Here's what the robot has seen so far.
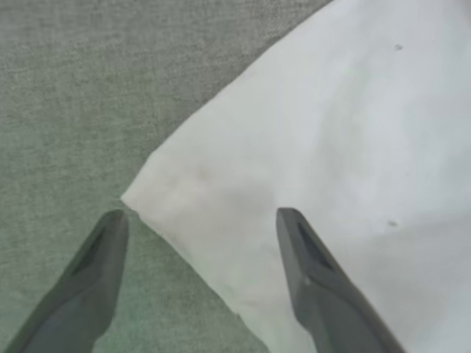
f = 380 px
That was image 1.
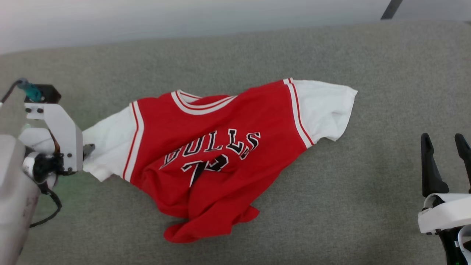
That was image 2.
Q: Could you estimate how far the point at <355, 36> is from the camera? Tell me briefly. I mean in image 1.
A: Estimated at 0.118 m.
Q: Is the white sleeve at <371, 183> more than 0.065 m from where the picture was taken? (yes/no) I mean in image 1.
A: Yes
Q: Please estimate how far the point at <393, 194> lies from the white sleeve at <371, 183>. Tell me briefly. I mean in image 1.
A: Somewhere around 0.008 m.
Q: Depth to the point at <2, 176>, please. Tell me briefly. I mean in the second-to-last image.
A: The depth is 0.119 m.
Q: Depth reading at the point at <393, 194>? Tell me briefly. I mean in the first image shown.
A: I'd say 0.119 m.
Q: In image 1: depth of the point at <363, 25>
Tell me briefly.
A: Somewhere near 0.118 m.
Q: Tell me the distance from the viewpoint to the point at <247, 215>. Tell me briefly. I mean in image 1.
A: Somewhere near 0.117 m.
